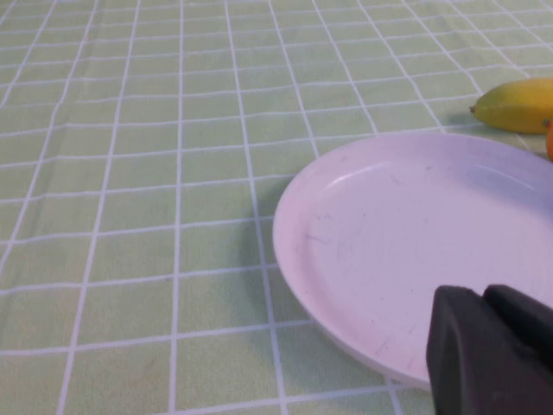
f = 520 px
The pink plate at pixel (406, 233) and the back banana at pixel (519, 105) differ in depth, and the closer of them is the pink plate.
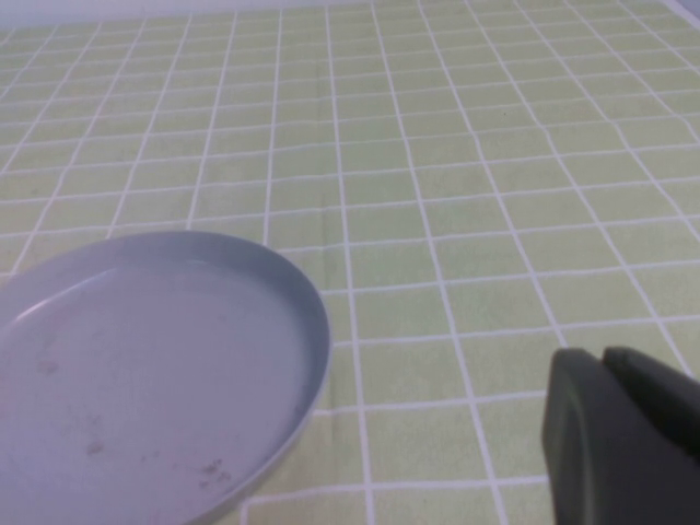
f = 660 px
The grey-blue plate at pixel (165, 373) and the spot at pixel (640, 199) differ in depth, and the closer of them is the grey-blue plate at pixel (165, 373).
